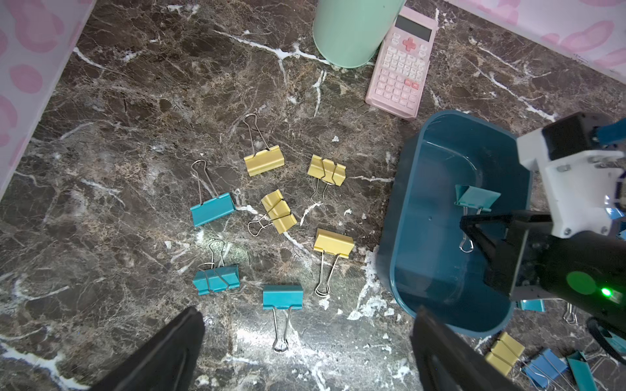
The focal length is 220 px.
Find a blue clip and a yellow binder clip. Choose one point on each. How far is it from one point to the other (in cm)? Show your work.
Blue clip: at (281, 296), depth ≈ 28.0 cm
Yellow binder clip: at (333, 243), depth ≈ 29.3 cm
Gap in the image plane ≈ 9.1 cm
Depth gap = 29.3 - 28.0 = 1.3 cm
Distance = sqrt(gap in the image plane^2 + depth gap^2) = sqrt(9.1^2 + 1.3^2) = 9.2 cm
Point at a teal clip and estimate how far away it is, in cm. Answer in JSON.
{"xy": [218, 279], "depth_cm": 26.7}
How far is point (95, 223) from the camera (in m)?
0.271
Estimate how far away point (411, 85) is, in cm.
33.1
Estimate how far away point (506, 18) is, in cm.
39.6
